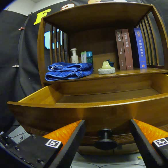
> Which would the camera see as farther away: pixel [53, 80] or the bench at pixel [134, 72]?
Of pixel [53, 80] and the bench at pixel [134, 72], the more distant from the viewpoint is pixel [53, 80].
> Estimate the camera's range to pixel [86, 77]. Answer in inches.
The distance from the camera to pixel [86, 77] is 14.3 in.
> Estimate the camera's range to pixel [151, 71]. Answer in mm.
The depth of pixel [151, 71] is 283 mm.
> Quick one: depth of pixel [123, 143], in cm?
From the lens, pixel [123, 143] is about 12.2 cm away.
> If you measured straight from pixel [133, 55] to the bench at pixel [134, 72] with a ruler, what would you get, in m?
In the real scene, pixel [133, 55] and the bench at pixel [134, 72] are separated by 0.276 m, point to point.
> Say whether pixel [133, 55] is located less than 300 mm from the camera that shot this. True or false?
False.
